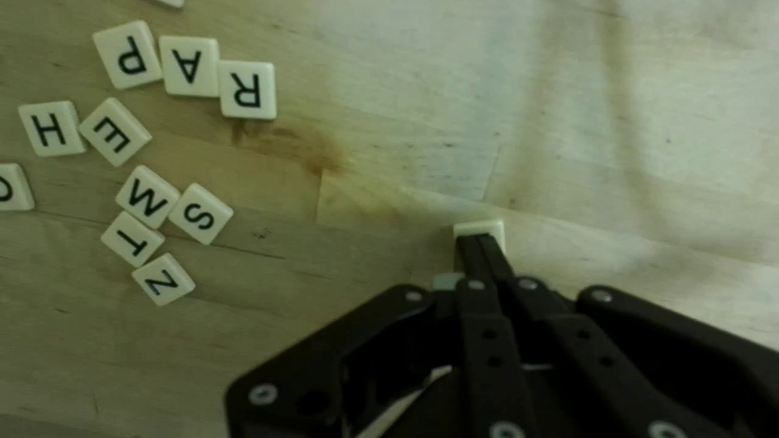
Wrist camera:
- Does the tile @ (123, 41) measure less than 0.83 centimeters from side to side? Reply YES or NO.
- NO.
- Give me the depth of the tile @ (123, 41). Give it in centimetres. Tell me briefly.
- Its depth is about 14.8 centimeters.
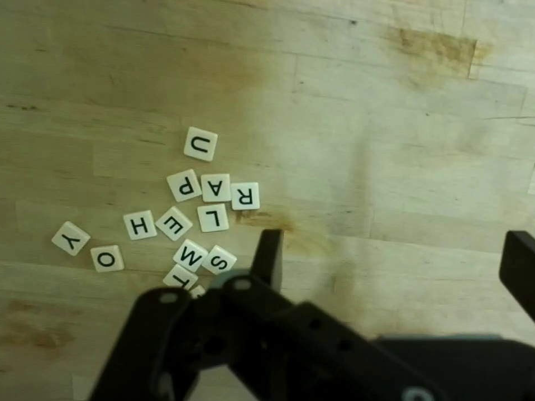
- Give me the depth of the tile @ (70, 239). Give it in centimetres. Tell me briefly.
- Its depth is about 28.0 centimeters.
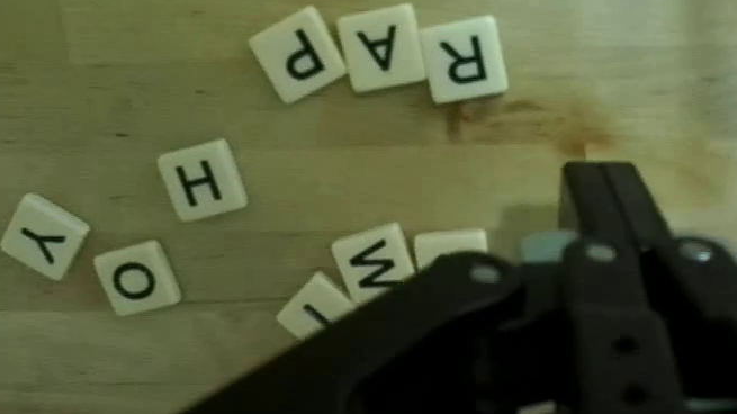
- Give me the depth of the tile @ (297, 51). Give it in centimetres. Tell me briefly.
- Its depth is about 20.1 centimeters.
